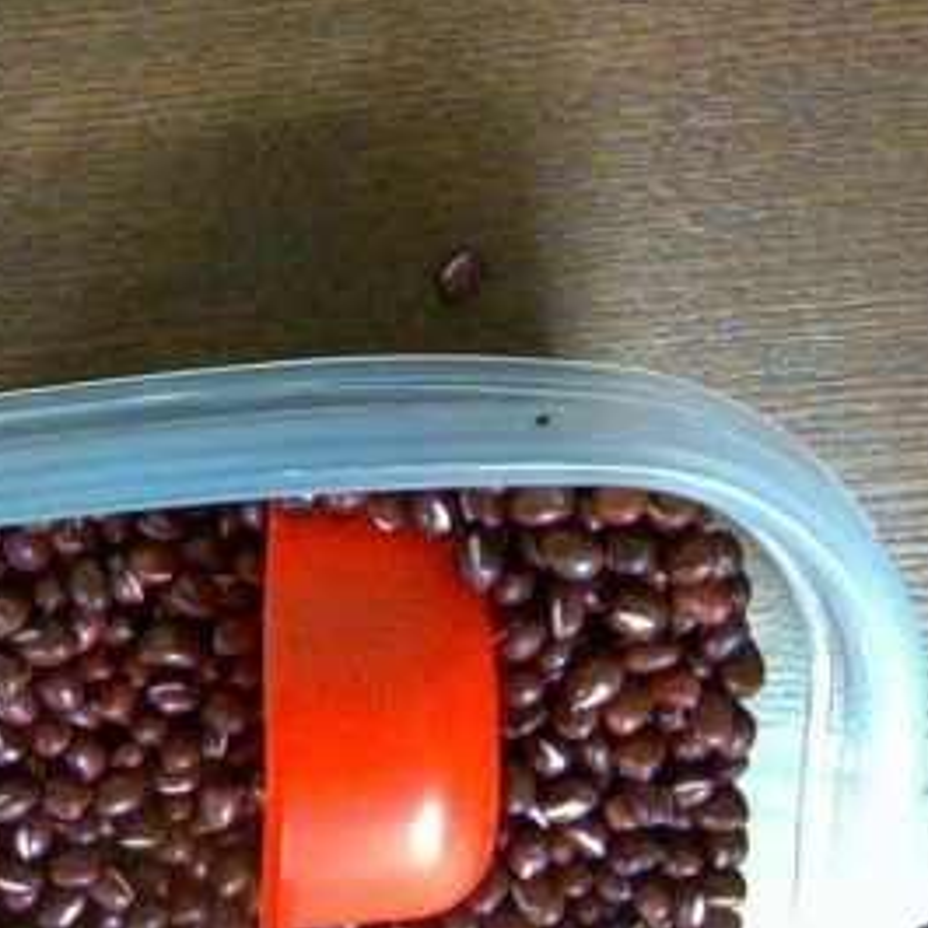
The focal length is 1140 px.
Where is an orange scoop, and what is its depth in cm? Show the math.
Position in the image: (379, 625)
Endpoints: (263, 849), (491, 856)
Apparent size = sqrt((491 - 263)**2 + (856 - 849)**2) = 228 px
Real size ~ 2.9 cm
Distance from the camera = focal length * real size / apparent size = 1140 * 2.9 / 228 = 14.5 cm
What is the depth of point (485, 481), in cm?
11.3
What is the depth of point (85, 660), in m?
0.15
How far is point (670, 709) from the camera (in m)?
0.15
